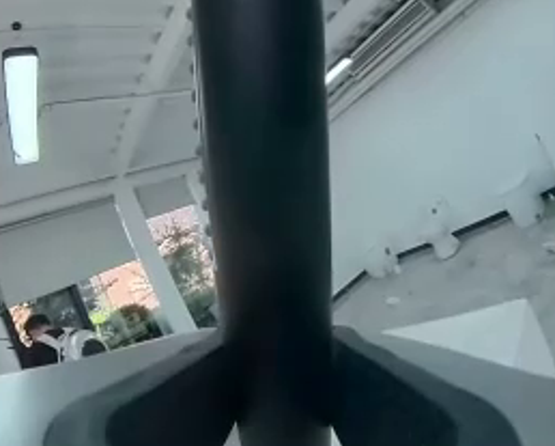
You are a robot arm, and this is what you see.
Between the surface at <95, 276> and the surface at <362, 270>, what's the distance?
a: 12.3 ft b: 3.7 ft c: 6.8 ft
a: 12.3 ft
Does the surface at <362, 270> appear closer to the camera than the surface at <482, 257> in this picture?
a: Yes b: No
b: No
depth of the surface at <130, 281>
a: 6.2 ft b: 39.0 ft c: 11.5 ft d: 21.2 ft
c: 11.5 ft
